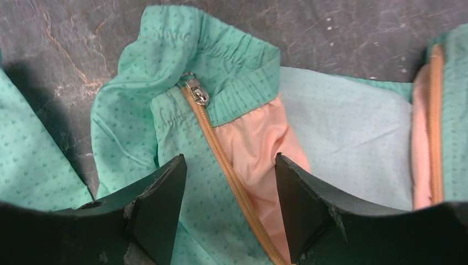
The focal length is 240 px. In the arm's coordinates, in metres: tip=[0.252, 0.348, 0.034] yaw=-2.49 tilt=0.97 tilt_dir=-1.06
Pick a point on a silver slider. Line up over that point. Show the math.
Silver slider: at (197, 93)
Where the gripper would land: (230, 160)
Offset right in the picture ≈ -0.021 m
Offset up in the picture ≈ 0.044 m
Picture right, in the arm's axes = (cos(yaw), sin(yaw)) = (cos(-2.49), sin(-2.49)) = (-0.795, -0.606)
Picture up, in the arm's axes = (-sin(yaw), cos(yaw)) = (0.606, -0.795)
Move = offset right * picture right + offset up * picture up = -0.021 * (-0.795, -0.606) + 0.044 * (0.606, -0.795) = (0.043, -0.022) m
Goal = tip + move = (0.252, 0.348) + (0.043, -0.022) = (0.295, 0.326) m
Length of the move = sqrt(0.043^2 + (-0.022)^2) = 0.048 m
Already lined up (within 0.02 m)? 0.048 >= 0.02, so no
